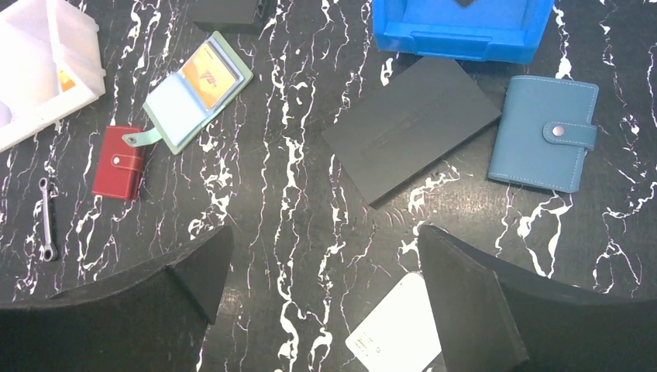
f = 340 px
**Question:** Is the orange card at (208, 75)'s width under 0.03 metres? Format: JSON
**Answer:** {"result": false}

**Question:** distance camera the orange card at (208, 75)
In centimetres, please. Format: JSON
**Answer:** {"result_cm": 46.1}

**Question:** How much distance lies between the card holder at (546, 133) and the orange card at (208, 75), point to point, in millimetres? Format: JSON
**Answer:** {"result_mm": 412}

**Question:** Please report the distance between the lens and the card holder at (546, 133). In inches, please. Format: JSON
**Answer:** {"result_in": 12.2}

